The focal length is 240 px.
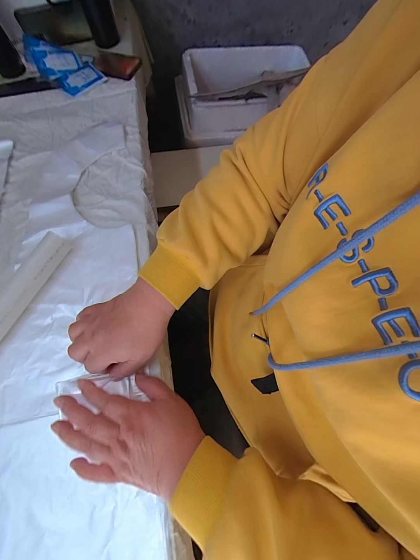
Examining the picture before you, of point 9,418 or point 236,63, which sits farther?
point 236,63

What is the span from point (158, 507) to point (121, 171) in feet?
1.630

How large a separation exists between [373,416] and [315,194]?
0.521ft

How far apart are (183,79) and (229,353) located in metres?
0.977

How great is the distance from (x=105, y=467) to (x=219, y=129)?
86.5 cm

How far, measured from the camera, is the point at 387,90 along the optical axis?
0.159 metres

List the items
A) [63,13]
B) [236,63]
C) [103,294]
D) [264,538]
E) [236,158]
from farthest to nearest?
[236,63]
[63,13]
[103,294]
[236,158]
[264,538]

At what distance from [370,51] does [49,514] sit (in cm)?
51.7

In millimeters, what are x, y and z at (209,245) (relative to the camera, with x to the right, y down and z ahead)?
(-1, -40, 277)

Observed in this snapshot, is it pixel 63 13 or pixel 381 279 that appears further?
pixel 63 13

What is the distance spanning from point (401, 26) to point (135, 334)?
31.6 centimetres

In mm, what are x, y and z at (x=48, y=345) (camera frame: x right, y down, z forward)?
(-226, 91, 337)

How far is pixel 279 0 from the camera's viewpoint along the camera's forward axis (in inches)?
29.15

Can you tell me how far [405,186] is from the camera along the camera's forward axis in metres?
0.134

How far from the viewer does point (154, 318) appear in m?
0.275

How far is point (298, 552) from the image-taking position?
0.179 metres

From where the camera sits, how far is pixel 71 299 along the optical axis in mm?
360

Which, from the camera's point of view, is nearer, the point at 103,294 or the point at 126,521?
the point at 126,521

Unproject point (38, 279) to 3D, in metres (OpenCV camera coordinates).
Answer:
(-0.249, 0.000, 0.350)

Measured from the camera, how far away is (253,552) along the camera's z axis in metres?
0.183

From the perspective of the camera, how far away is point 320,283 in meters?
0.188

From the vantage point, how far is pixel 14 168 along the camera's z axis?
0.459m

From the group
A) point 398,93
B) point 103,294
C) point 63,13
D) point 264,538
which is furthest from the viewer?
point 63,13
